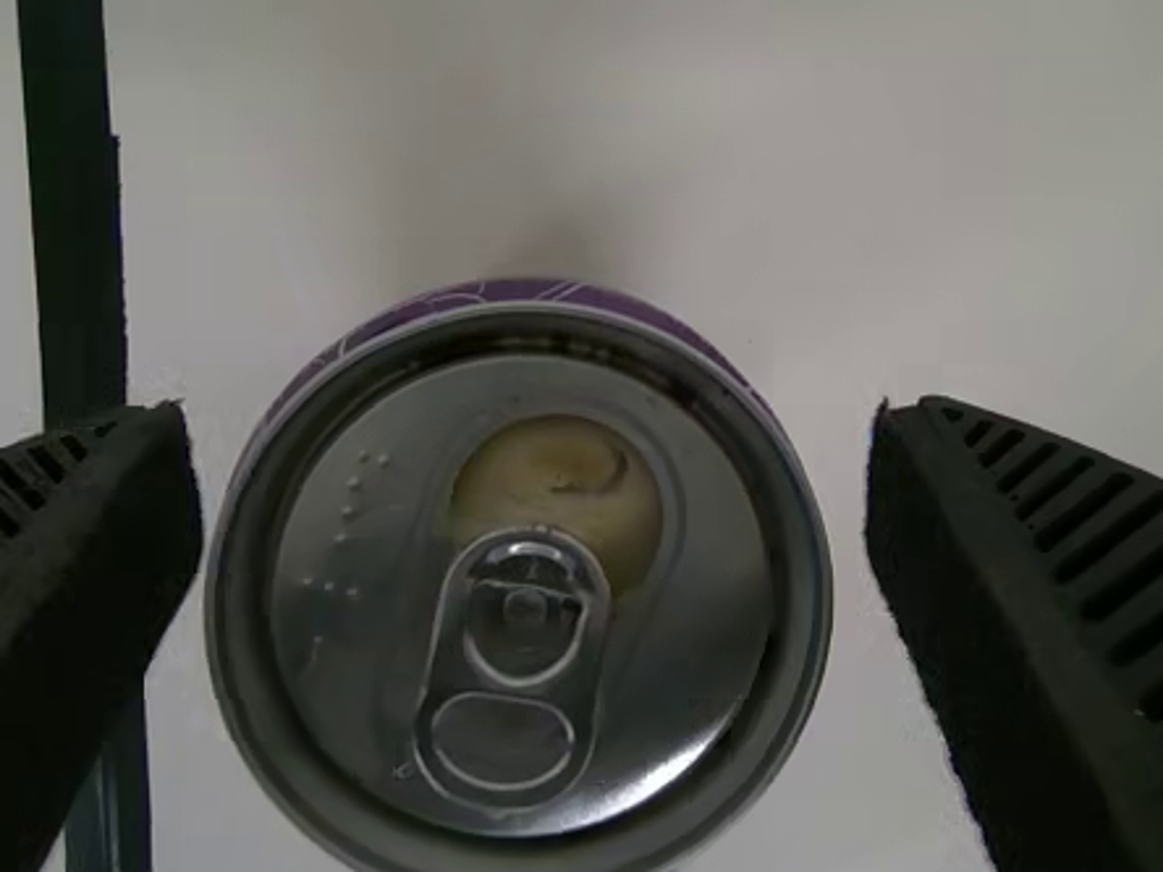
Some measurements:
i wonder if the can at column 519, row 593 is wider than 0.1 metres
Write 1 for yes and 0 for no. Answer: 0
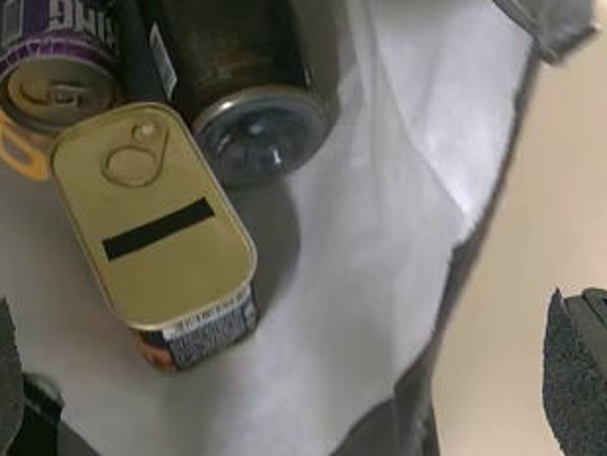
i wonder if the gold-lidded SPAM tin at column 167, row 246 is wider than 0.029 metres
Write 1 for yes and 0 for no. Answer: 1
